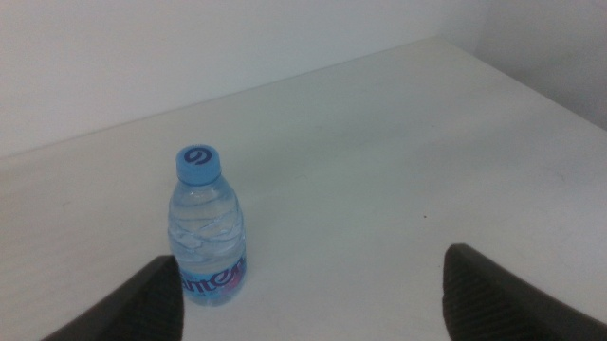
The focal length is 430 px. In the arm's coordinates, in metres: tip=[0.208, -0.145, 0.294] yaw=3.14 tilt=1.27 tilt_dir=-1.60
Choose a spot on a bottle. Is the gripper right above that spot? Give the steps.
Bottle: at (205, 214)
Spot straight below the gripper: below the picture
Offset right in the picture ≈ -0.072 m
Offset up in the picture ≈ 0.162 m
Picture right, in the arm's axes = (cos(yaw), sin(yaw)) = (cos(3.14), sin(3.14)) = (-1.000, 0.002)
Picture up, in the arm's axes = (-sin(yaw), cos(yaw)) = (-0.002, -1.000)
Move = offset right × picture right + offset up × picture up = -0.072 × (-1.000, 0.002) + 0.162 × (-0.002, -1.000) = (0.072, -0.162) m
Target = tip + move = (0.208, -0.145) + (0.072, -0.162) = (0.280, -0.307) m
Distance to move = √(0.072² + (-0.162)²) = 0.177 m
Lined up (within 0.02 m)? 0.177 ≥ 0.02, so no
